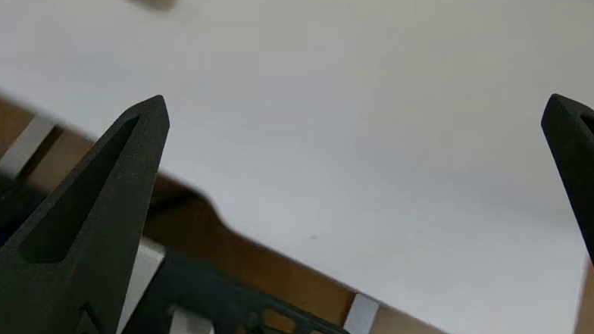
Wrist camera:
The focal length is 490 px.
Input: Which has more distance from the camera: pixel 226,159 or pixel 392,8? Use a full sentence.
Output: From the camera's viewpoint, the farther of pixel 392,8 and pixel 226,159 is pixel 392,8.
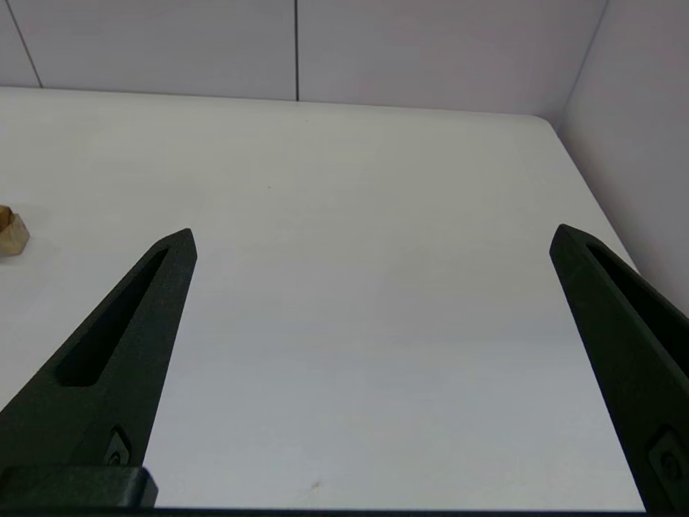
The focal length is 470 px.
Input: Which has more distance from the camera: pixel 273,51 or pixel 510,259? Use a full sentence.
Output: From the camera's viewpoint, the farther of pixel 510,259 and pixel 273,51 is pixel 273,51.
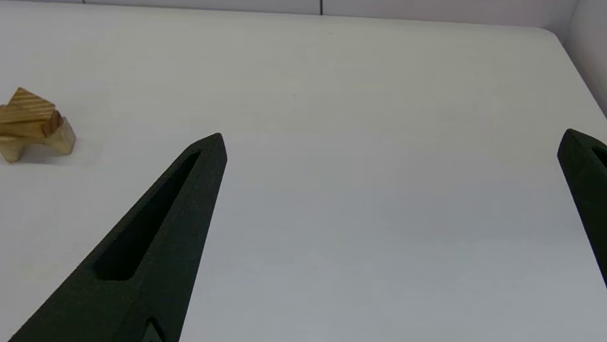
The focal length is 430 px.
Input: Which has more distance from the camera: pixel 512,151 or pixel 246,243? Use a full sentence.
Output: From the camera's viewpoint, the farther of pixel 246,243 and pixel 512,151 is pixel 512,151.
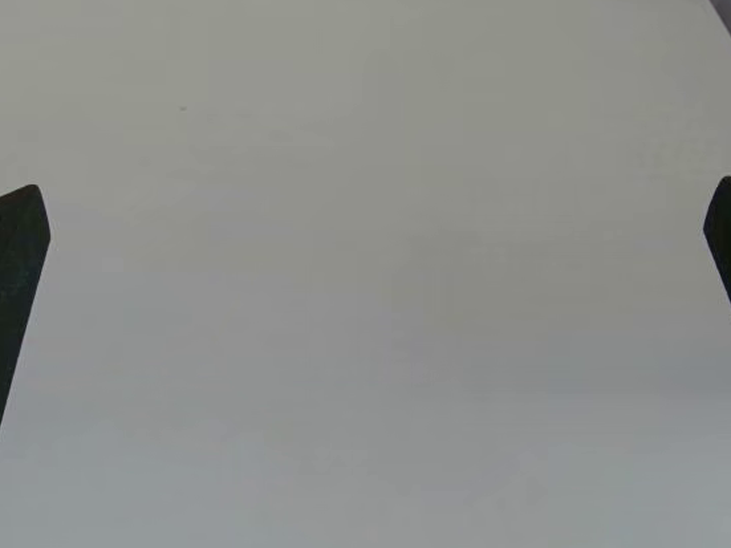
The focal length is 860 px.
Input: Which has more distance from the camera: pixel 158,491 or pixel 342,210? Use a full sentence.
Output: From the camera's viewpoint, the farther of pixel 342,210 and pixel 158,491 is pixel 342,210.
